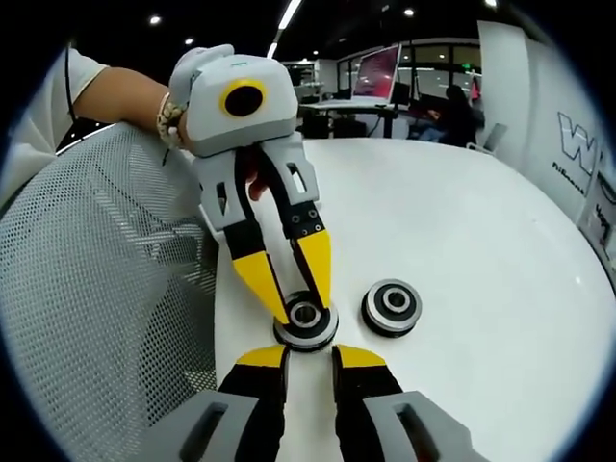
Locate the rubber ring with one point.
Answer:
(306,345)

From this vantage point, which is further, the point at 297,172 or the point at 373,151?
the point at 373,151

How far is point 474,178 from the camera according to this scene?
0.367 m

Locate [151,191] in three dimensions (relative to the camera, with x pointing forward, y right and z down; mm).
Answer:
(159, -166, -57)

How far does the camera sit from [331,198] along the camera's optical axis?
26.9 cm

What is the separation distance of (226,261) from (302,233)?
103mm

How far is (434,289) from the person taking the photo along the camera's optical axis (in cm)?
15.4

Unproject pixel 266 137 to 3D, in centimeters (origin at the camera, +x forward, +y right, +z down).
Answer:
(11.4, -2.8, -6.9)

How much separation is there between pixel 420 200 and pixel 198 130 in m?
0.288

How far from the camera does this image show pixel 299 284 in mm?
168

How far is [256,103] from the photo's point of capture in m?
0.083

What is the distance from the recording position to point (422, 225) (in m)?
0.222

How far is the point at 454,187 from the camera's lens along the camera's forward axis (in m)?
0.314

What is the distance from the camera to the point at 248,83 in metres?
0.073

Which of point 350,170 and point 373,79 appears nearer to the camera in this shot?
point 350,170

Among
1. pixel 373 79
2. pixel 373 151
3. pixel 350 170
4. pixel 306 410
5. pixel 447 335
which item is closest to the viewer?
pixel 306 410

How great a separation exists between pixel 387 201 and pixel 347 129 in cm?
244.3

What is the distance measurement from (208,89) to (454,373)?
23.1 centimetres
